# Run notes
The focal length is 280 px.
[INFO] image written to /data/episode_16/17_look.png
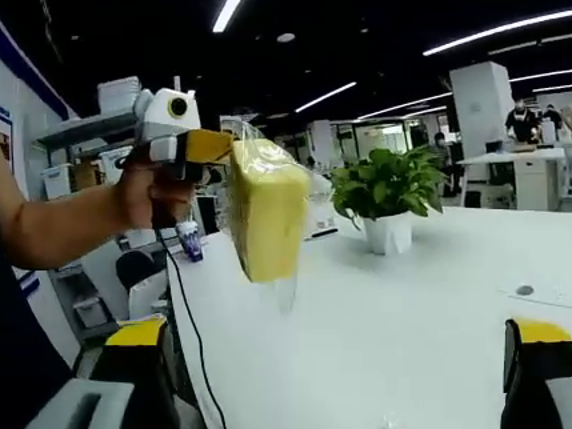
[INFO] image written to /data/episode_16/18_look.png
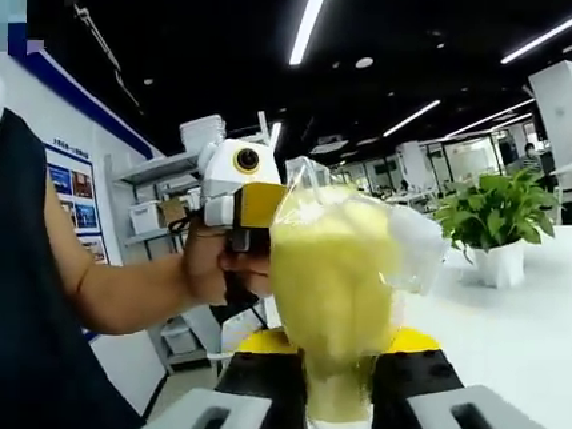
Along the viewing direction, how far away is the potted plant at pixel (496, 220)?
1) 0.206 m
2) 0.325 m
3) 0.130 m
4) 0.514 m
4) 0.514 m
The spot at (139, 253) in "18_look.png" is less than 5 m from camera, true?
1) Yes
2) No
1) Yes
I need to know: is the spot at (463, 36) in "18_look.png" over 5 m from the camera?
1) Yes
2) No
2) No
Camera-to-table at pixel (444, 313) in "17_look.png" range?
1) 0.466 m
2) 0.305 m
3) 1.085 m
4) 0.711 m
1) 0.466 m
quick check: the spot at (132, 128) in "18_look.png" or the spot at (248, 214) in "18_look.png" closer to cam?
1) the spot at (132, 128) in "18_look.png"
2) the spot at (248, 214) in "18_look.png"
2) the spot at (248, 214) in "18_look.png"
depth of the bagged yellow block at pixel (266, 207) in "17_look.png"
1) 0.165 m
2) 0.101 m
1) 0.165 m
